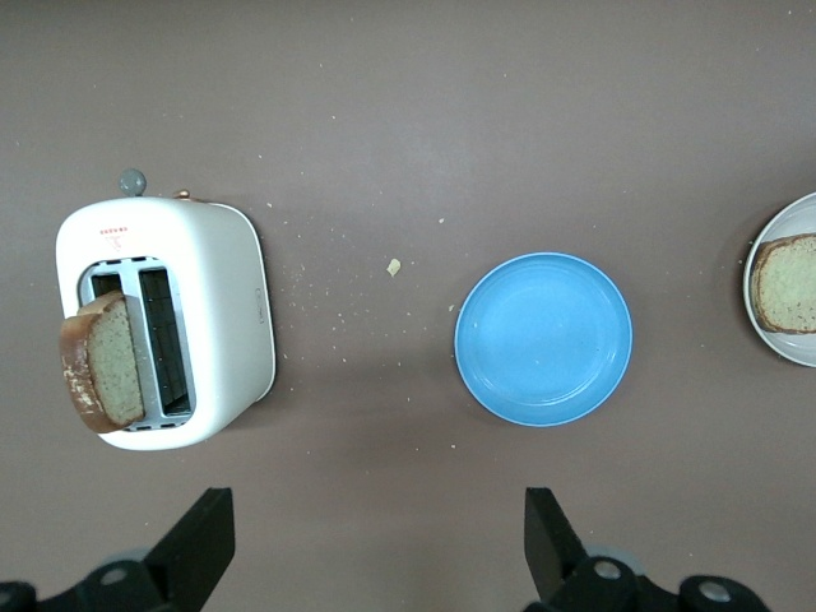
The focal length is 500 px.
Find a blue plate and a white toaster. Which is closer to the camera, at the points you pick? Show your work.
Blue plate: at (546, 339), depth: about 56.8 cm
White toaster: at (190, 307), depth: about 41.4 cm
Compare the depths: 41.4 < 56.8
Closer: white toaster
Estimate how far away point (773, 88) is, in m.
0.53
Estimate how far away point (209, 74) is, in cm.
54.2
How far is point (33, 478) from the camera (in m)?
0.61
